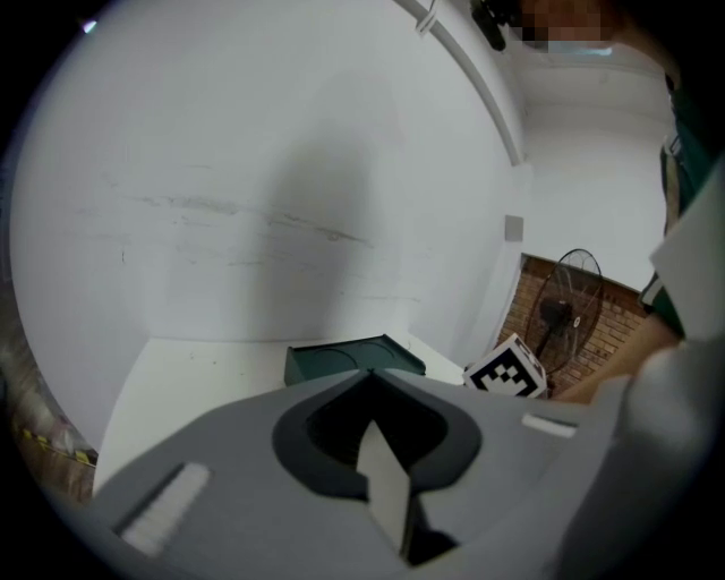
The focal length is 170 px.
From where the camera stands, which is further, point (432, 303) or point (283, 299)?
point (432, 303)

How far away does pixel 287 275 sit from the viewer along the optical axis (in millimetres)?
365

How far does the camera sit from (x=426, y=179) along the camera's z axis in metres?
0.500

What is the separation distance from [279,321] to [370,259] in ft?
0.956

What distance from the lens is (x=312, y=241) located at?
0.373 m

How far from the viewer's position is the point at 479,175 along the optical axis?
0.690 m

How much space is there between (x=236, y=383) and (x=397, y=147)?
0.684 m

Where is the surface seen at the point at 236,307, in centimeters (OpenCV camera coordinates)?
(-27.7, 3.9, 31.9)

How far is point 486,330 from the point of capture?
1.248m

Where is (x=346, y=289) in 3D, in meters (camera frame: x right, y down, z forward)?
(-0.049, 0.000, 0.463)

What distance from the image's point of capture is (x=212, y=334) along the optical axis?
0.982 feet

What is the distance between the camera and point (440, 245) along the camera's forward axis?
0.642 metres

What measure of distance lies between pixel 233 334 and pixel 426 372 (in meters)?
0.502

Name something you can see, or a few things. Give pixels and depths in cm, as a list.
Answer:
- box (346, 360): 30.2 cm

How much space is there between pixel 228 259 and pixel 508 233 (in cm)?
173.7

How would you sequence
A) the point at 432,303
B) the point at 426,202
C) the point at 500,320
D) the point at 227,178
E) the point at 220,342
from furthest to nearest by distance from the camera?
the point at 500,320 > the point at 432,303 > the point at 426,202 > the point at 220,342 > the point at 227,178

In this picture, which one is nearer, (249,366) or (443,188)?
(249,366)

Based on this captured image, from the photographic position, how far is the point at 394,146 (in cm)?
39.9
